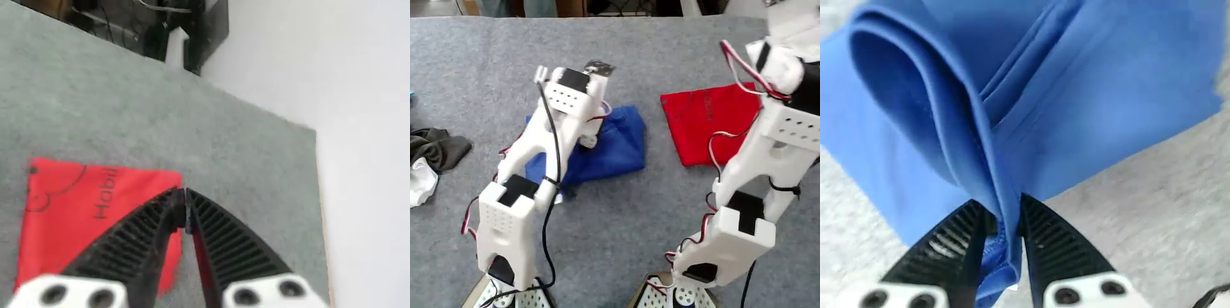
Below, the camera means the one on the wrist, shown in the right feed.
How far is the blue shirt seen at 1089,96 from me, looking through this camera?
15 centimeters.
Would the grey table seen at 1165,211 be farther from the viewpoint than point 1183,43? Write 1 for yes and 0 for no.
1
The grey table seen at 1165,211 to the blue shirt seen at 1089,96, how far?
10 centimeters.
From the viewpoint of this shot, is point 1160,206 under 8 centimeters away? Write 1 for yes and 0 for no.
0
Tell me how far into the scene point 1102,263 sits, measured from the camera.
8 centimeters.
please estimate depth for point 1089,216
20 centimeters.
